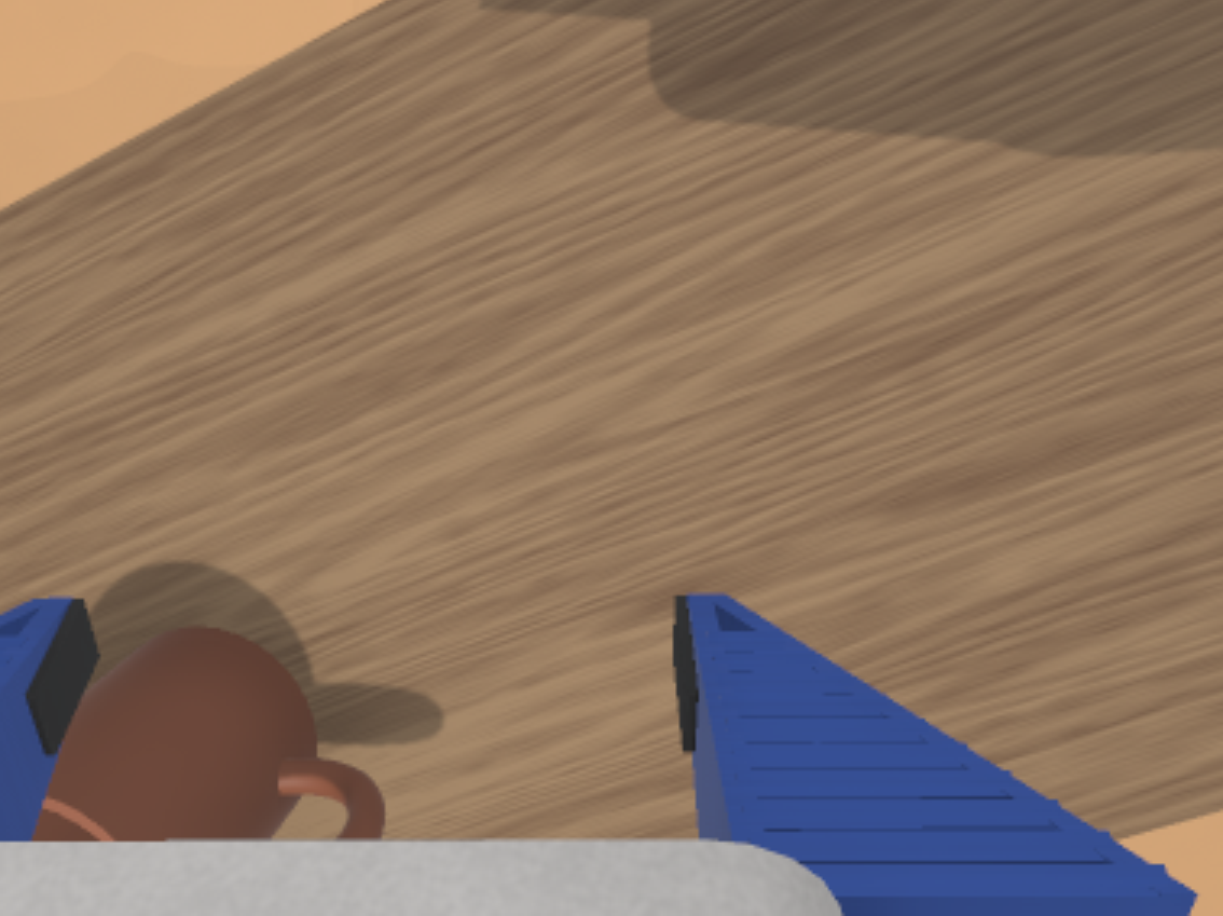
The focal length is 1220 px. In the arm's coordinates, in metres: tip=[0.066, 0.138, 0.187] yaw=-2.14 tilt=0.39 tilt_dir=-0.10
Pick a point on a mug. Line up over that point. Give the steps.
Mug: pixel (195, 752)
Where the gripper would land: (627, 323)
Error right in the image ~ -0.104 m
Error up in the image ~ -0.105 m
Image right, in the arm's axes = (cos(yaw), sin(yaw)) = (cos(-2.14), sin(-2.14)) = (-0.539, -0.842)
Image up, in the arm's axes = (-sin(yaw), cos(yaw)) = (0.842, -0.539)
Move = error right * image right + error up * image up = -0.104 * (-0.539, -0.842) + (-0.105) * (0.842, -0.539) = (-0.032, 0.144) m
Goal = tip + move = (0.066, 0.138) + (-0.032, 0.144) = (0.034, 0.282) m
Distance to move = sqrt((-0.032)**2 + 0.144**2) = 0.148 m
Lined up before the move (within 0.02 m)? 0.148 >= 0.02, so no
